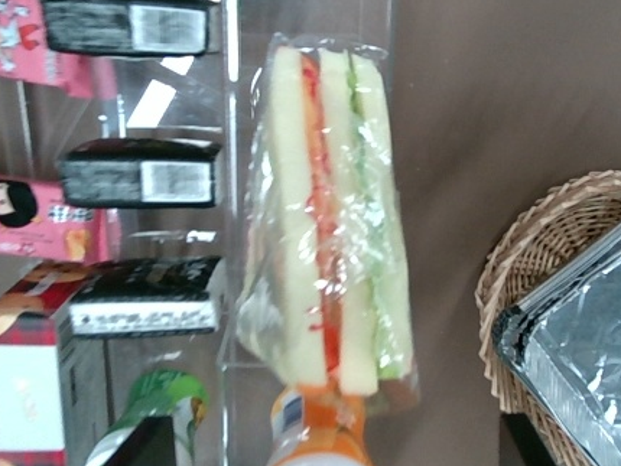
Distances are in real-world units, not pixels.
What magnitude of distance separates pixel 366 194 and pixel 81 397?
0.880ft

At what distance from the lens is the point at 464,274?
441 mm

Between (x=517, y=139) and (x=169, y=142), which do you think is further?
(x=517, y=139)

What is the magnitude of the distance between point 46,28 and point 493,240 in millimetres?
327

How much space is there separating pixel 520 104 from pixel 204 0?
0.248 meters

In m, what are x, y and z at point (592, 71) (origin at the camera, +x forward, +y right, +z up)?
(0.389, 0.209, 0.120)

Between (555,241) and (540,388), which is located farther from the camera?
(555,241)

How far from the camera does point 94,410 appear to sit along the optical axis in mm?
402

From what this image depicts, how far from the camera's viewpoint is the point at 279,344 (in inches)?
7.54

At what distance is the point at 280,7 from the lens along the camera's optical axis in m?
0.386

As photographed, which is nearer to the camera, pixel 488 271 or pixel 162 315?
pixel 162 315

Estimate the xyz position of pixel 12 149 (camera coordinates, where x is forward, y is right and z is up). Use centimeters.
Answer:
(42.2, -21.1, 6.0)

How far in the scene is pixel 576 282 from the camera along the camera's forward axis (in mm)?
356

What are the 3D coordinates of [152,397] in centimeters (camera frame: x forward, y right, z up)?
(34.2, -9.2, -9.8)

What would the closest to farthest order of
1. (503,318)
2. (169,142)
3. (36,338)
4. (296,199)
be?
1. (296,199)
2. (169,142)
3. (36,338)
4. (503,318)

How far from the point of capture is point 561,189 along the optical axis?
0.391 metres

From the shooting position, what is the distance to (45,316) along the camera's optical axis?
340 mm

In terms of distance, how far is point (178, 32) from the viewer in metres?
0.258

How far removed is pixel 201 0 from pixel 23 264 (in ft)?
0.934

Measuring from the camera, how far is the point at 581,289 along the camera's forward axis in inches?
13.93

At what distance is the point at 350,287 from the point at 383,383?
0.034 m

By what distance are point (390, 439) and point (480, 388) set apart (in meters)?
0.092

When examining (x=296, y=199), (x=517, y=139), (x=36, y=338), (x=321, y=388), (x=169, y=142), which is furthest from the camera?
(x=517, y=139)
